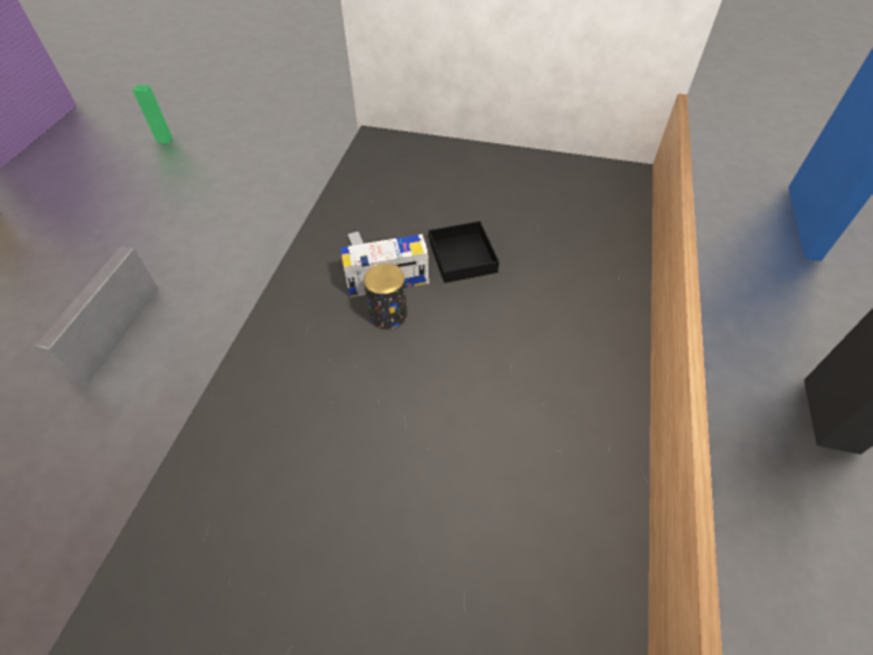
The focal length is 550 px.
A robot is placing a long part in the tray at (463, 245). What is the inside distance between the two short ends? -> 12.5 cm
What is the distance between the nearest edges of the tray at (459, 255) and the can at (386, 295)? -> 10.0 cm
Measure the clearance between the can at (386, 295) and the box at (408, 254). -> 2.6 cm
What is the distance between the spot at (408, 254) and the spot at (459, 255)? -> 15.7 cm
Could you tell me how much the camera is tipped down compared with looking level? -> 52 degrees
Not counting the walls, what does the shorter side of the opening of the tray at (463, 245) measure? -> 11.2 cm
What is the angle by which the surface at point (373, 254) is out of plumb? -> 88 degrees
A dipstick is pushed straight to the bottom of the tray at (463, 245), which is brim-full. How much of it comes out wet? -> 3.1 cm
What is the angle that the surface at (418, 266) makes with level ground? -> 90 degrees
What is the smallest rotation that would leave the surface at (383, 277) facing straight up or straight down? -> 0 degrees
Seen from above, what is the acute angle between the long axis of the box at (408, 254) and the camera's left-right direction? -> 13 degrees
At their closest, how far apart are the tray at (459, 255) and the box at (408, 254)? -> 2.9 cm
